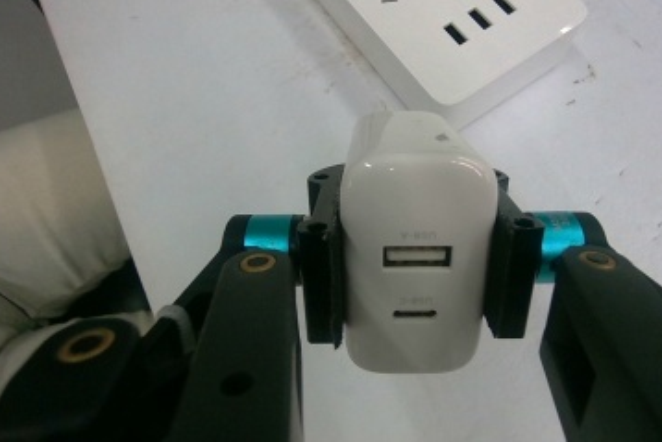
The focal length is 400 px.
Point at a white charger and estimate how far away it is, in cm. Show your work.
Pixel: (418, 182)
Endpoints: (344, 242), (489, 242)
Size in the image = 489 − 344 = 145 px
Real size ≈ 3.2 cm
Depth = focal length × real size ÷ size in the image = 400 × 3.2 ÷ 145 = 8.8 cm
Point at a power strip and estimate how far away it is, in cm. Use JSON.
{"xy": [457, 50], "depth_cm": 17.8}
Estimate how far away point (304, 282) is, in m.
0.09
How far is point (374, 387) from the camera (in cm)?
16.8
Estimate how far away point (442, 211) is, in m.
0.09
